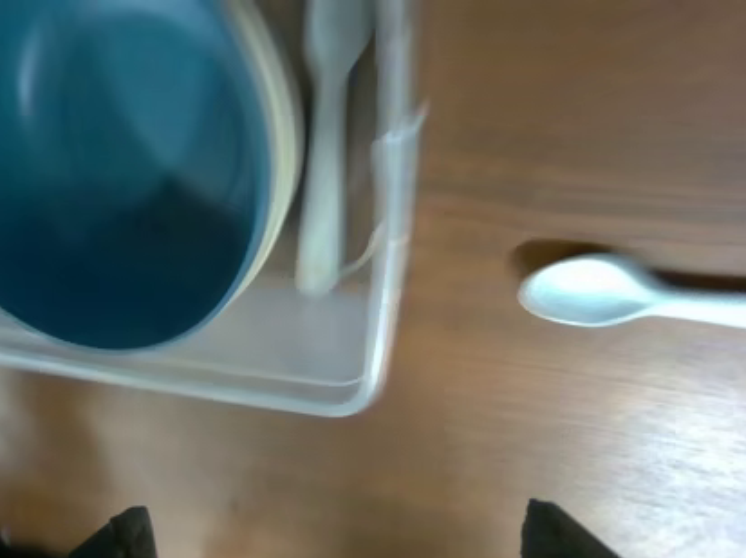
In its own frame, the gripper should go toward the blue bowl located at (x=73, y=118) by 13cm left and 4cm up.
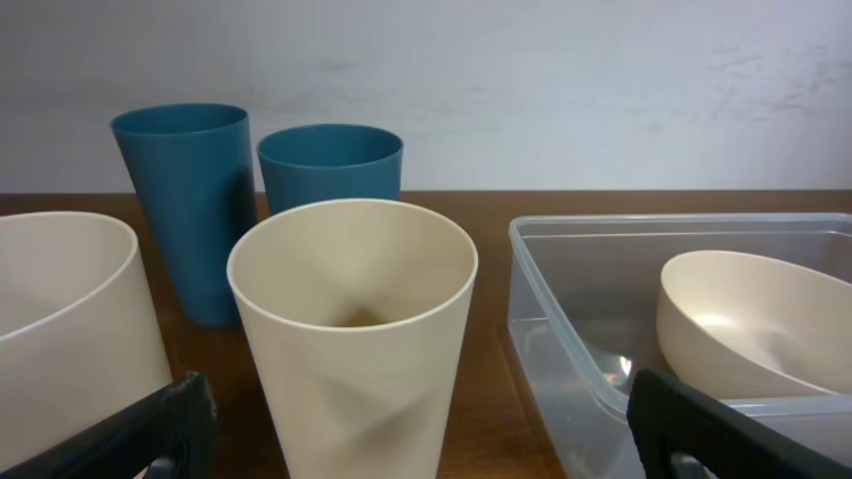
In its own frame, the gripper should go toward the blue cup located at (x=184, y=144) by 16cm left and 1cm up.
